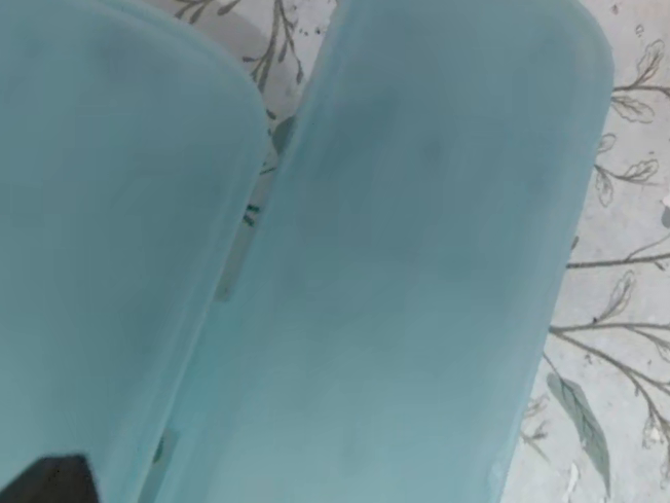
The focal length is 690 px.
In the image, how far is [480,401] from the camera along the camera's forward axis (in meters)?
0.177

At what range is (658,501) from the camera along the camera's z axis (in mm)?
194

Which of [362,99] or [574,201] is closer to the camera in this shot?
[362,99]

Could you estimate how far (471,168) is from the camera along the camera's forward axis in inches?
6.87

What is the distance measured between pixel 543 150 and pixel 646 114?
0.036 m

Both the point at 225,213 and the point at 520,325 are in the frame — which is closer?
the point at 225,213

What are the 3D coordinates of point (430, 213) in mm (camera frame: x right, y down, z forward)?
(24, -10, 174)

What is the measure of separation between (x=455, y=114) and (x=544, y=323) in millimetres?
56

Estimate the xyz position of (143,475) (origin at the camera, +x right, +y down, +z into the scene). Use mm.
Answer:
(-38, 41, 162)

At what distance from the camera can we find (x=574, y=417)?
0.614 ft

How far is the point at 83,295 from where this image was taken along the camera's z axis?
0.148 meters

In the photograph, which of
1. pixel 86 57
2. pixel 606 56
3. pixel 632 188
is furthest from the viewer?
pixel 632 188

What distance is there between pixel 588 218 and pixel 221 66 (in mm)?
105

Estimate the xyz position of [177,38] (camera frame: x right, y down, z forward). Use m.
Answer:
(-0.032, -0.042, 0.143)

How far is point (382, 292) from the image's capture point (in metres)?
0.172

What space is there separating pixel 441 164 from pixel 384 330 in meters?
0.040

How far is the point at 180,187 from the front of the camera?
147 mm

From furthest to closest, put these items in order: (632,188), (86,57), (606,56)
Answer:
(632,188)
(606,56)
(86,57)

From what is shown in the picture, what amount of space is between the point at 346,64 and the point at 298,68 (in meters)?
0.015

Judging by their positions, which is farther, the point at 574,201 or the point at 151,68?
the point at 574,201

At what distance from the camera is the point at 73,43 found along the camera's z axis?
0.138 m

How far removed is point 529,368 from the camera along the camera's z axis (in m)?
0.179
